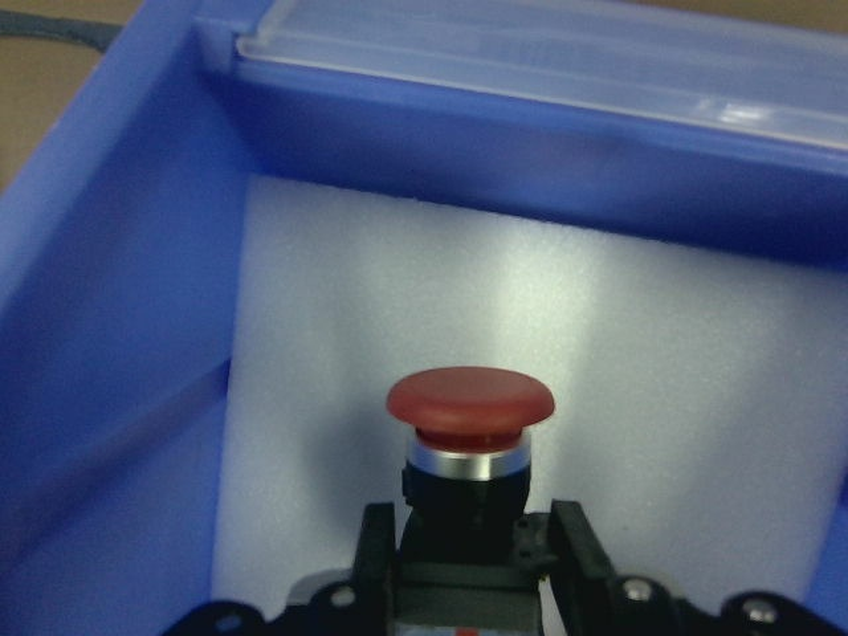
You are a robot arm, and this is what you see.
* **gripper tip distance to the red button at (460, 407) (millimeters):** 45
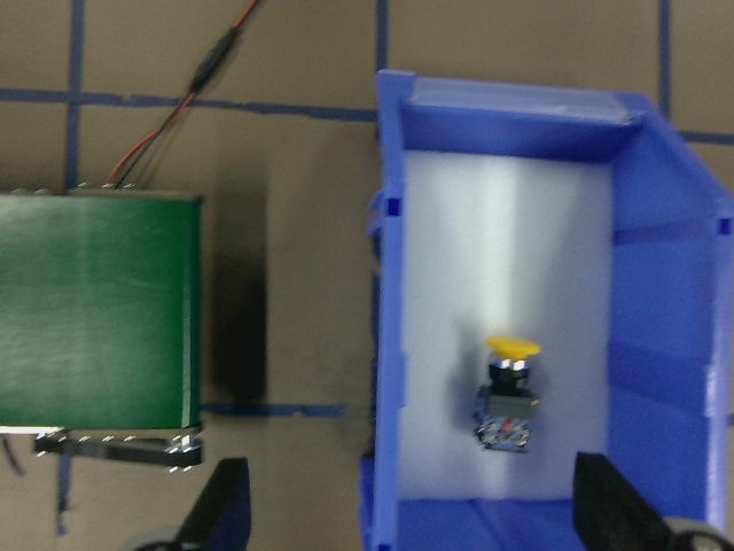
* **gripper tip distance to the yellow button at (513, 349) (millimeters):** 224
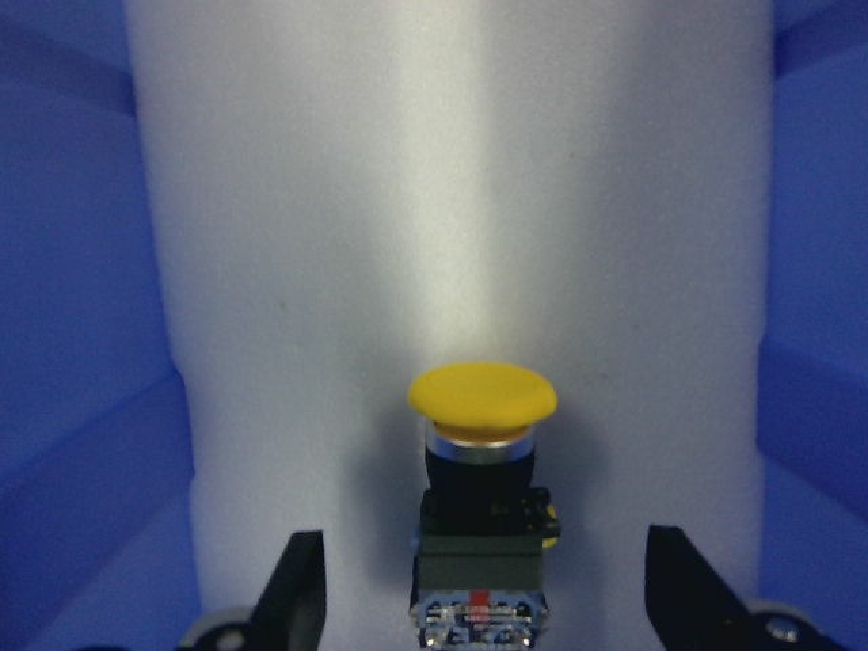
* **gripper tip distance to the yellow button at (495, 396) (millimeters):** 40
